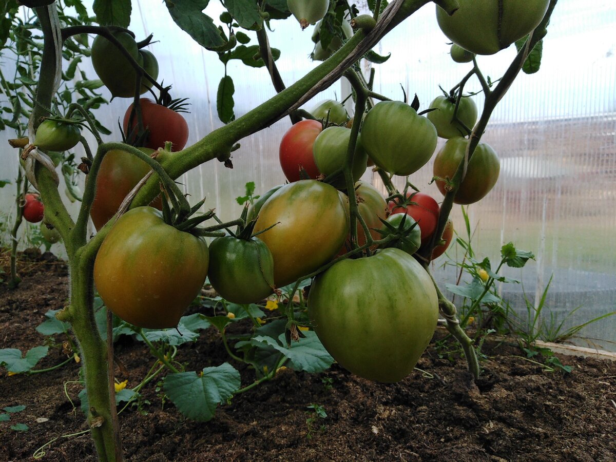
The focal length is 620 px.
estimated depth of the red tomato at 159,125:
56.9cm.
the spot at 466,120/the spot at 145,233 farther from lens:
The spot at 466,120.
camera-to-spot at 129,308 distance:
42.7cm.
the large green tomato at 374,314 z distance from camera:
44.4cm.
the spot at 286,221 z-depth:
45.8cm.
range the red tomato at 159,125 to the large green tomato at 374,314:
27.4cm.
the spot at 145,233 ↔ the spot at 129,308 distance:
5.3cm.
